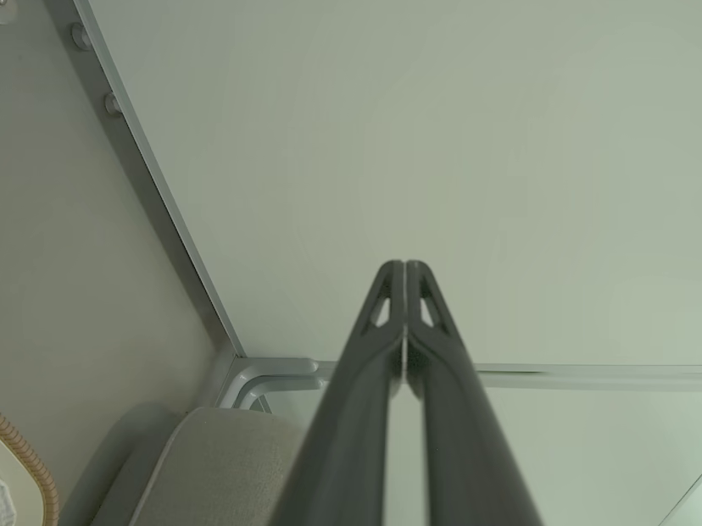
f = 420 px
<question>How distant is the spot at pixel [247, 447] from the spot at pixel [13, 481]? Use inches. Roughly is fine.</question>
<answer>11 in</answer>
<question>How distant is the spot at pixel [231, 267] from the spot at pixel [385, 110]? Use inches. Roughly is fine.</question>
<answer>16 in</answer>
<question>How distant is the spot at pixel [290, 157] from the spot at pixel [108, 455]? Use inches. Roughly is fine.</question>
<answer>21 in</answer>
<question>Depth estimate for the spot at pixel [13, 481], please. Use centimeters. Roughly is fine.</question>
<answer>39 cm</answer>
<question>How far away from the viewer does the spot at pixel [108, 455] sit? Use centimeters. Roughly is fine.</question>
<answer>67 cm</answer>
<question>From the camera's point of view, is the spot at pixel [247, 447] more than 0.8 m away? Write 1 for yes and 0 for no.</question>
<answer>0</answer>
